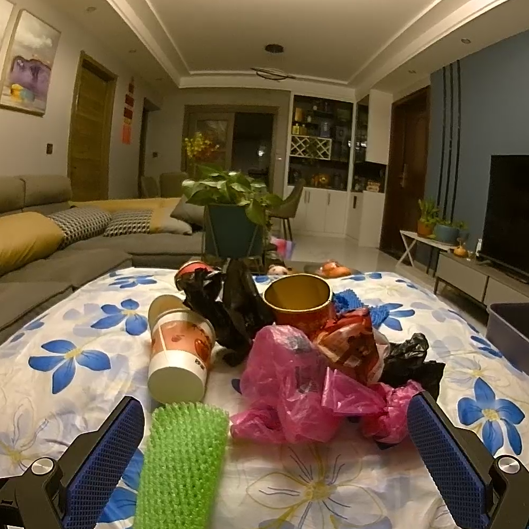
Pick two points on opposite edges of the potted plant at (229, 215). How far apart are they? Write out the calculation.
Real size ≈ 23.3 cm
Edge pixels: (185, 197), (265, 230)
Size in the image = √((265 − 185)² + (230 − 197)²) = 87 px
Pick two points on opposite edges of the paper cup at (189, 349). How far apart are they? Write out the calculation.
Real size ≈ 6.1 cm
Edge pixels: (150, 349), (213, 349)
Size in the image = 213 − 150 = 63 px
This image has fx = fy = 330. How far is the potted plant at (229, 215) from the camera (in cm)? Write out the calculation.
Distance = focal length × real size / size in the image = 330 × 23.3 / 87 = 88.4 cm
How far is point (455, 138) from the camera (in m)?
2.561
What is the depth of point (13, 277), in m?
1.106
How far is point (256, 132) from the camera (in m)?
4.716
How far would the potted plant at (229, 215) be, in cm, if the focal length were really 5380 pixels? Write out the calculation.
Distance = focal length × real size / size in the image = 5380 × 23.3 / 87 = 1440.9 cm
